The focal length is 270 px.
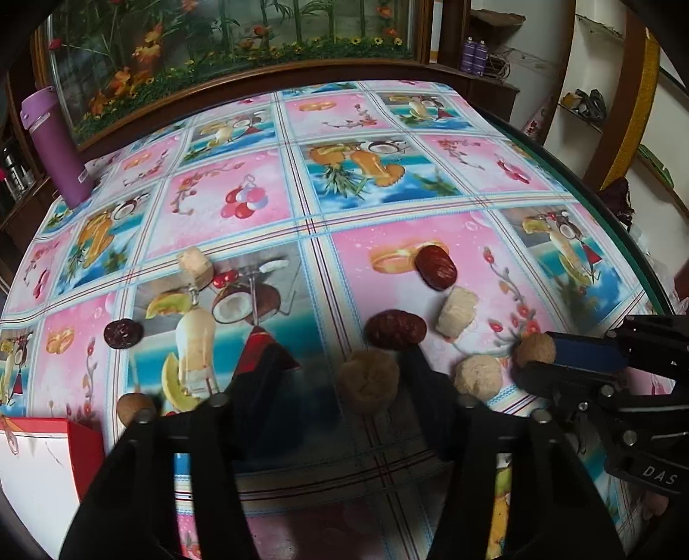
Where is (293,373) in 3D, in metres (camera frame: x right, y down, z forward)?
(-0.023, 0.042, 0.120)

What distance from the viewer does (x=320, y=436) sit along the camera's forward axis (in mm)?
103

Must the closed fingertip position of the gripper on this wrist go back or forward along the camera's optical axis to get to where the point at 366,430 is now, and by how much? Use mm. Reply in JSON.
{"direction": "back", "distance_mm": 26}

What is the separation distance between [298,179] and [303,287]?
112 millimetres

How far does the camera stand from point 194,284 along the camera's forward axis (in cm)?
13.9

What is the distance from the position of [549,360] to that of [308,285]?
140mm

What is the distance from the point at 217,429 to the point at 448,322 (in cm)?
10.4

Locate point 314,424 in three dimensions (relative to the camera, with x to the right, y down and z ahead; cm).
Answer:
(-1.2, 6.3, 10.6)

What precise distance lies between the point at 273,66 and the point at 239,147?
92.1cm

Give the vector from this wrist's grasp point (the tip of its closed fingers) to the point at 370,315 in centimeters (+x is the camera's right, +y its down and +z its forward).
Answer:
(1.5, -1.8, 0.7)

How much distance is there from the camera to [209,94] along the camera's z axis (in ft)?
2.475

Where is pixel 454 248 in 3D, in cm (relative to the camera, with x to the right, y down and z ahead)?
(7.6, -2.4, 16.6)

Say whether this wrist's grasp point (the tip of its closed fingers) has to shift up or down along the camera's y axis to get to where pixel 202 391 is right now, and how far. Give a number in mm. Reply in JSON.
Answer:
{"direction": "down", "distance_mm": 19}

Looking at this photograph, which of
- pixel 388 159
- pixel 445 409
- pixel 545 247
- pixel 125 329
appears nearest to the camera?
pixel 445 409

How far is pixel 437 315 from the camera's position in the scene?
5.41 inches

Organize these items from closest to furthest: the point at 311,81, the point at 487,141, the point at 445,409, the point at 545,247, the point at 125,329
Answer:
1. the point at 445,409
2. the point at 125,329
3. the point at 545,247
4. the point at 487,141
5. the point at 311,81

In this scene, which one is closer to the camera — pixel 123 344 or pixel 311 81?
pixel 123 344

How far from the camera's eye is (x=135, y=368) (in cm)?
11.6

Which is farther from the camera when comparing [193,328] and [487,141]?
[487,141]

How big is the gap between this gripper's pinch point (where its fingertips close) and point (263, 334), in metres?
0.041

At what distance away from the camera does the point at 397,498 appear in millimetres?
85

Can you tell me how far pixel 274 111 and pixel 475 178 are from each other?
28.4 centimetres

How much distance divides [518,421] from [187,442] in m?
0.106

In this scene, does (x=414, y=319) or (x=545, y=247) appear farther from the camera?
(x=545, y=247)

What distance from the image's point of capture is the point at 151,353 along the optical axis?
0.402ft

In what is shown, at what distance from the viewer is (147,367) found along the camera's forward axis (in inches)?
4.62

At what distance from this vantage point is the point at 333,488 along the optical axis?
3.48 inches
